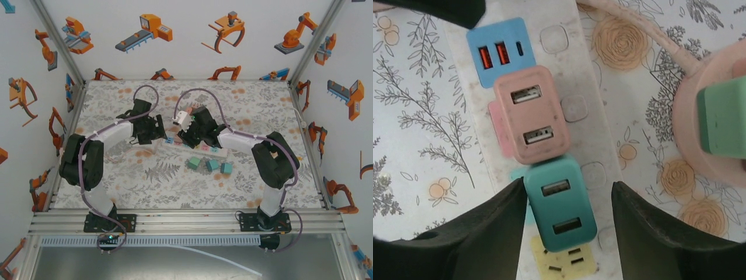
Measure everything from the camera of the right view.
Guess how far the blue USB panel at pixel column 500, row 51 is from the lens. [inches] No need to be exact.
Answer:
7 in.
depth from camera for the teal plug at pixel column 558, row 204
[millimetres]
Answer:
122 mm.
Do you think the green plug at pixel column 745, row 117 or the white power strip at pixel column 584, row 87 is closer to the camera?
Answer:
The green plug.
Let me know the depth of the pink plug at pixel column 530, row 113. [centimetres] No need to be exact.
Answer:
12 cm.
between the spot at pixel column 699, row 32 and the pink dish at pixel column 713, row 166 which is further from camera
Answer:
The spot at pixel column 699, row 32.
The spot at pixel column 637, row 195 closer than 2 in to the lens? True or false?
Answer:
False.
